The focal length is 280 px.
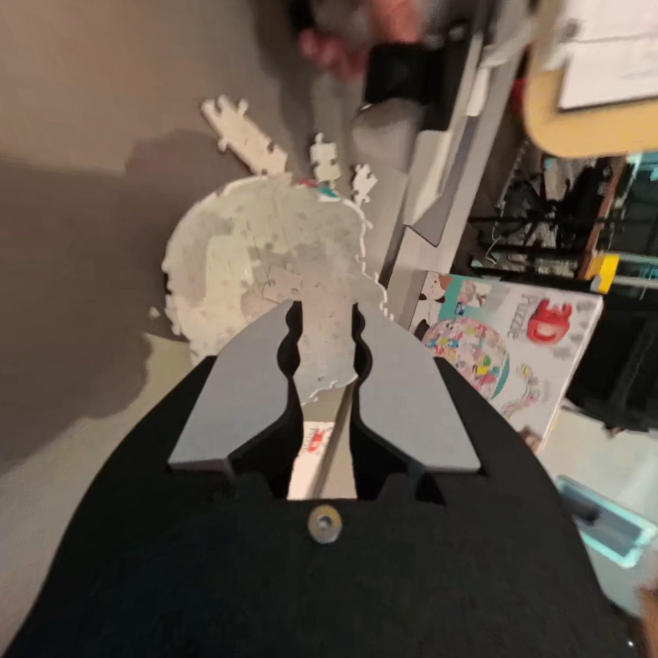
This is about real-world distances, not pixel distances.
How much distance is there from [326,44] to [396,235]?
197 millimetres

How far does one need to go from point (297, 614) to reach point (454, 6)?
212 mm

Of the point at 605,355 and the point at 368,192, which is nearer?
the point at 368,192

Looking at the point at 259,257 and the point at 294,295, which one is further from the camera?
the point at 294,295

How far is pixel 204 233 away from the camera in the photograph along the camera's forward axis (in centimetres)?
14.7

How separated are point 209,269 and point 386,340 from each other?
12.6cm

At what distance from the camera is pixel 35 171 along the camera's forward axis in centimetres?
13.4

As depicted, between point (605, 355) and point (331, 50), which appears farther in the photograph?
point (605, 355)

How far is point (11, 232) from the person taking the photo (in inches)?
5.26

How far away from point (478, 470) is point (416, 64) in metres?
0.19

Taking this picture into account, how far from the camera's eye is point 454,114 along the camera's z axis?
0.483ft

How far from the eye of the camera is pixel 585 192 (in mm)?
1853

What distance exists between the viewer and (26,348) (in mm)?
148

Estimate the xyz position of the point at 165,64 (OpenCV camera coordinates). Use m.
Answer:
(-0.090, -0.145, 0.155)

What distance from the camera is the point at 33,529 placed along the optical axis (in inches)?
6.80

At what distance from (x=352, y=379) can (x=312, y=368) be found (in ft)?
0.11

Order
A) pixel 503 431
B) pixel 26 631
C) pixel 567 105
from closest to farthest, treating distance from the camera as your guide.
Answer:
1. pixel 26 631
2. pixel 503 431
3. pixel 567 105

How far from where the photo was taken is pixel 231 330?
0.20m

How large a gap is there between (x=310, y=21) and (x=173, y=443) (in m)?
0.27

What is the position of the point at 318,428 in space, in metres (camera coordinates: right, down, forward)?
(-0.013, 0.121, 0.343)

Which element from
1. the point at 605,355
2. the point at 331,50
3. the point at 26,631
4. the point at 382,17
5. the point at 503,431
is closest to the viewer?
the point at 26,631

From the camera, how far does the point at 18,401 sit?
15.2 centimetres

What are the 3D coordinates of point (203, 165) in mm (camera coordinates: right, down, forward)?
(-81, -105, 181)
